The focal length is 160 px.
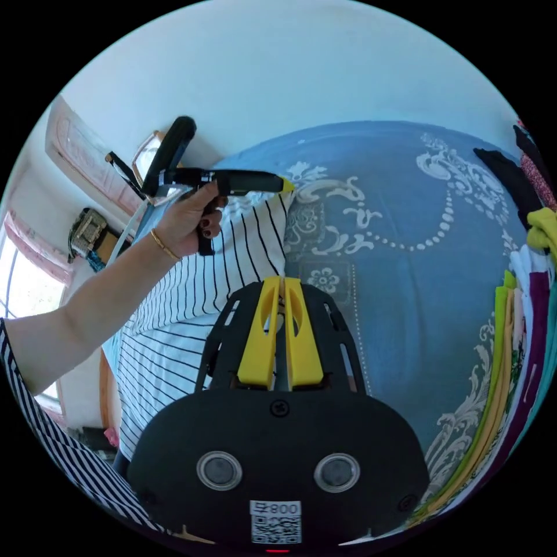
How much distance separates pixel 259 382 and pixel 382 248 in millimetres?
244

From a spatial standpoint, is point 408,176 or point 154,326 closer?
point 408,176

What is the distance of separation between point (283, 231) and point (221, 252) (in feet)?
0.488

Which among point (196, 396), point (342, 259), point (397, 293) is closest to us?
point (196, 396)

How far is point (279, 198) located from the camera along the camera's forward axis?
33.1cm

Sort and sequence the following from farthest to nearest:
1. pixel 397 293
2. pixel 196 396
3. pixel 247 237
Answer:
pixel 247 237 > pixel 397 293 > pixel 196 396

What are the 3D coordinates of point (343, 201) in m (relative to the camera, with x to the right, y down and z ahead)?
(0.124, -0.161, 0.281)

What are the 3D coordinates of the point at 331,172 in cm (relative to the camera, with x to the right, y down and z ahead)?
(12.5, -27.2, 33.0)

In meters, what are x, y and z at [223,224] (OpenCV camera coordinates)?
(-0.146, -0.152, 0.383)

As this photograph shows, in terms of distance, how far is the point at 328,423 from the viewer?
0.040m

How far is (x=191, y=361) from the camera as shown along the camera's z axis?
26.5cm

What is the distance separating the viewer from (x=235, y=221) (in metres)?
0.364

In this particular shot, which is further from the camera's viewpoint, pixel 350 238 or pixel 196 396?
pixel 350 238

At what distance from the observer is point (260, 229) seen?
31.8 cm

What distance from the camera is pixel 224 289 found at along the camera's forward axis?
0.990ft

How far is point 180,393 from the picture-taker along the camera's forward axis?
0.247m

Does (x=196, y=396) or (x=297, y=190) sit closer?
(x=196, y=396)

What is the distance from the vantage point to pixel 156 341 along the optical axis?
32.9 cm

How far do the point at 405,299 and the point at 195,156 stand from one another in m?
1.154

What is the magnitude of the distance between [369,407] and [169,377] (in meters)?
0.394

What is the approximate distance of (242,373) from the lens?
0.198 ft

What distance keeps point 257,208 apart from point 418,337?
384 millimetres

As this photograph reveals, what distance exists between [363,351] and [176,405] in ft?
0.642
